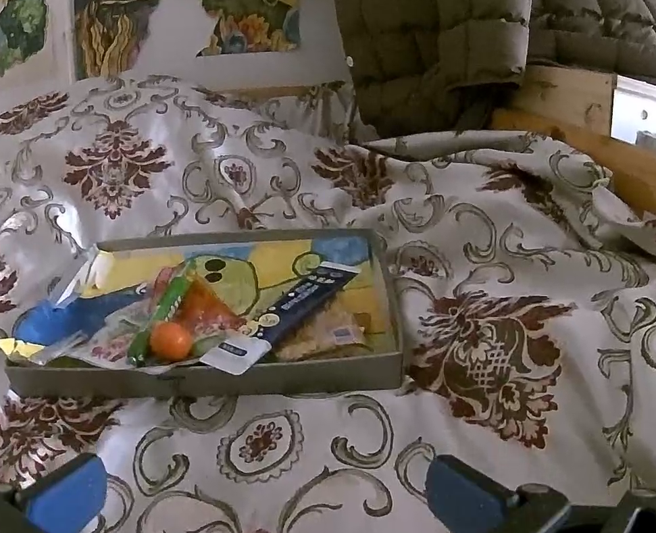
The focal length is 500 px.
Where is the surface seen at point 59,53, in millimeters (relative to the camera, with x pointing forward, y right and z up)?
(1003, -616, 537)

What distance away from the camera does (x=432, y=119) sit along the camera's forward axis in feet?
2.492

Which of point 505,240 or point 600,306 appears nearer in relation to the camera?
point 600,306

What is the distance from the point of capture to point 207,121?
741 mm

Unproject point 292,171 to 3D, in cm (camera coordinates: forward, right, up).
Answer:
(71.0, -4.8, 13.7)

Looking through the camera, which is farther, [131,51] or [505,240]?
[131,51]

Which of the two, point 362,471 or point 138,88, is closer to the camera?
point 362,471

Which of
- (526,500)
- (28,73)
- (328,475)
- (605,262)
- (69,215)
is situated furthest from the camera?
(28,73)

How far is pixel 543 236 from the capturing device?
0.474 m

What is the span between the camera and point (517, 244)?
1.566 ft

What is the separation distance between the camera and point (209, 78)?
110.5 centimetres

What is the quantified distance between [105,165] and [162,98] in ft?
0.582

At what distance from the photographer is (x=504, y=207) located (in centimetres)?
50.8

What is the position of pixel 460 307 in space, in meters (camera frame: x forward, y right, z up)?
(0.450, 0.122, -0.035)

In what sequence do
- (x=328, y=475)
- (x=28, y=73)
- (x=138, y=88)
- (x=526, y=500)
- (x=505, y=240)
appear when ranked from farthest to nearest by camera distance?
(x=28, y=73), (x=138, y=88), (x=505, y=240), (x=328, y=475), (x=526, y=500)

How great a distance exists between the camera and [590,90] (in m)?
0.513

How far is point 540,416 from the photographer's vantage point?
0.316 meters

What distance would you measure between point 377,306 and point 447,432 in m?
0.194

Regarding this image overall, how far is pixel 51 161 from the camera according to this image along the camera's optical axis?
2.233 ft

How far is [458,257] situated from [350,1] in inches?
21.98

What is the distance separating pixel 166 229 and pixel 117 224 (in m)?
0.071

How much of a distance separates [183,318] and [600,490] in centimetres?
36.5

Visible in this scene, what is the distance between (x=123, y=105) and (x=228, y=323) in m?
0.536
